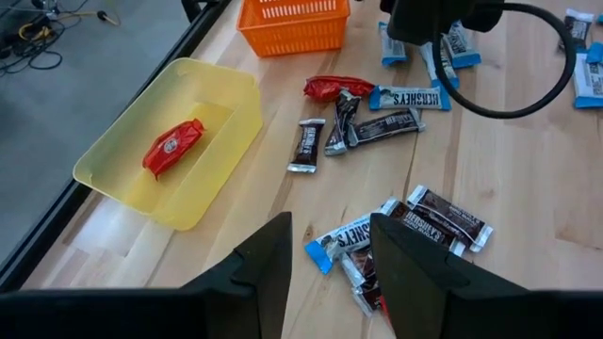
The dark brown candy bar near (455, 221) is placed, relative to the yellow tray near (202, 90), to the right in this shot.
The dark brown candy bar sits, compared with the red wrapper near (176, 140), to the right in the photo.
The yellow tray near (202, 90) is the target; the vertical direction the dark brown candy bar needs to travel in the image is up.
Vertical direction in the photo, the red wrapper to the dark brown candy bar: down.
